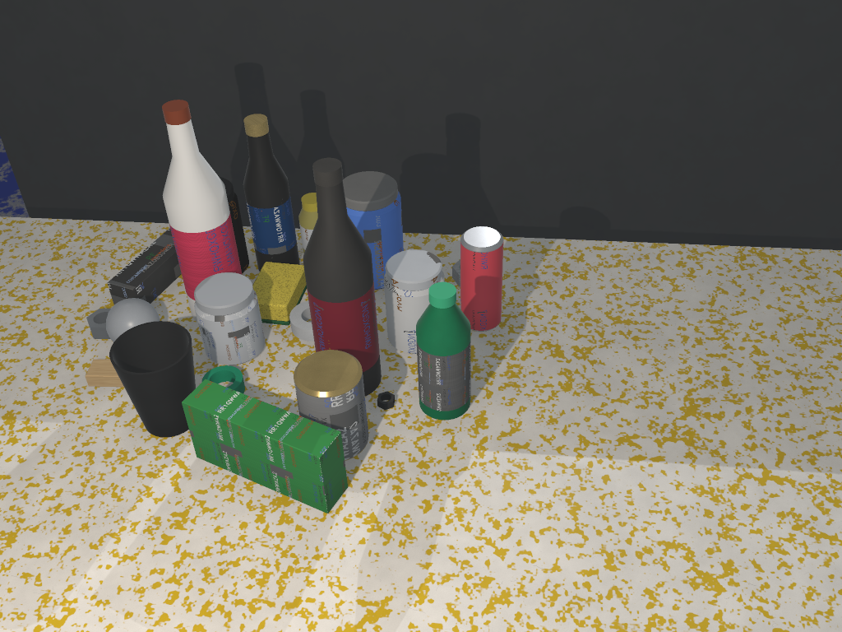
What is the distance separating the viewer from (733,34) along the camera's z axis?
1428 mm

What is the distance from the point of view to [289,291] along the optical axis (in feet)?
4.011

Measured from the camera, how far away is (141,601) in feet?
2.965

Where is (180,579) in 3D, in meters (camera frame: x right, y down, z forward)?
(-0.240, 0.263, 0.922)

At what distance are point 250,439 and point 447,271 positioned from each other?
444 millimetres

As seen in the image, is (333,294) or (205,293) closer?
(333,294)

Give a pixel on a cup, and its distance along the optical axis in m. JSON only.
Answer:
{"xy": [158, 386], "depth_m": 1.008}

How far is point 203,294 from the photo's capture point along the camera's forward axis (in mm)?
1122

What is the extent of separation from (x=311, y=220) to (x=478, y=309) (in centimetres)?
28.3

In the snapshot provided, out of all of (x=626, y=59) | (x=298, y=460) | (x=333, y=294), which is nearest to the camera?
(x=298, y=460)

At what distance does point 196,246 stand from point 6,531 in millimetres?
389

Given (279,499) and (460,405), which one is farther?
(460,405)

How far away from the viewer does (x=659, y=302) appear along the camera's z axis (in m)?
1.234

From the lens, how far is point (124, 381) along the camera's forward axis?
3.320 feet

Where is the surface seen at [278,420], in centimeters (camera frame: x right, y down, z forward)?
(-14.9, 10.9, 96.4)

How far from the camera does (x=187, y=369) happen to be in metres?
1.026

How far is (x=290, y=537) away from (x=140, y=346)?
0.956ft

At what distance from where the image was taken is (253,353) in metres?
1.162
